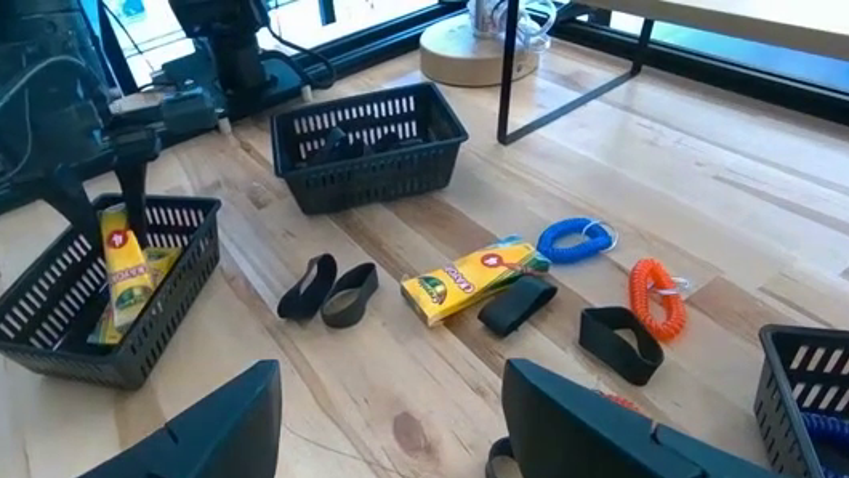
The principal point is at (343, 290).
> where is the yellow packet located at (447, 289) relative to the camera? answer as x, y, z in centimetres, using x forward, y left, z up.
(34.7, -6.2, -0.1)
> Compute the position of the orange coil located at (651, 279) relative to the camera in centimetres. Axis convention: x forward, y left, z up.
(34.4, -19.8, 0.5)
